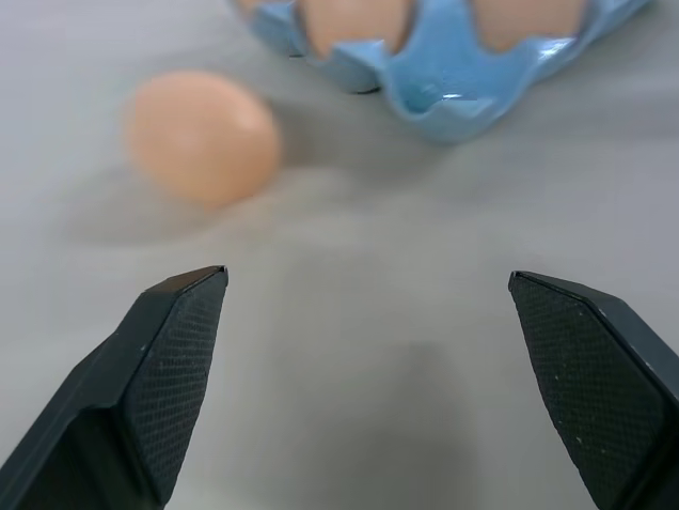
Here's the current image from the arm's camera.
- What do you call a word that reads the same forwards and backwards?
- A palindrome
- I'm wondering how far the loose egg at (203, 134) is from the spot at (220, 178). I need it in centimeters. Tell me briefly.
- approx 1.4 centimeters
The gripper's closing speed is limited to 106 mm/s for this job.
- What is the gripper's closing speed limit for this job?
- The closing speed limit is 106 mm/s.
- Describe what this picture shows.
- Two dark gripper fingers are open above a pale grey surface, with a brown egg lying on it and a glossy blue tray holding more eggs at the top.
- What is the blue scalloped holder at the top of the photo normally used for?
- It is normally used to hold eggs so they don't roll around.
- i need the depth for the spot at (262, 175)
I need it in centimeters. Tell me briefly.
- Close to 13.8 centimeters.
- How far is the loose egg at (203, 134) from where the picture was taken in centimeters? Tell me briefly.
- Approximately 12.9 centimeters.
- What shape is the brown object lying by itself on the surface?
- Rounded oval
